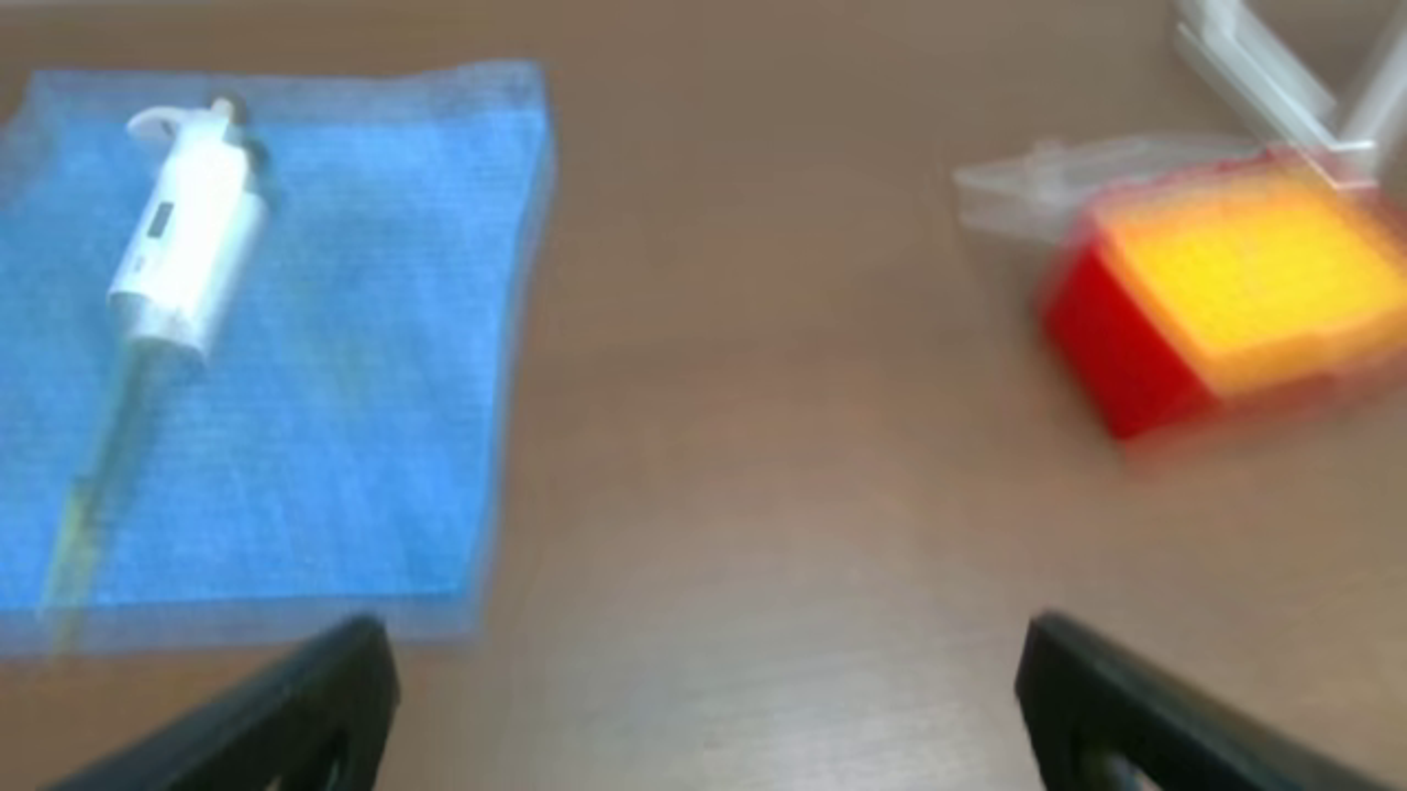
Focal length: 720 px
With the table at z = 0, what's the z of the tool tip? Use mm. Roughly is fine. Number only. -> 160
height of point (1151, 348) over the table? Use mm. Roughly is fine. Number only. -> 47
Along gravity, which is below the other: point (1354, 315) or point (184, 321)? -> point (184, 321)
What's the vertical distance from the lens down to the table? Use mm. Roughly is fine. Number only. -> 260
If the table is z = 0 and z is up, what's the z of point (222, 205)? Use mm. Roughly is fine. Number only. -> 23
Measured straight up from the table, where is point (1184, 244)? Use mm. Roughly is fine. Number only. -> 55
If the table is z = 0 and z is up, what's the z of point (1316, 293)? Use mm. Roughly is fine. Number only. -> 55
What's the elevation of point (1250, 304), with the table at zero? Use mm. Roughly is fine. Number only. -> 55
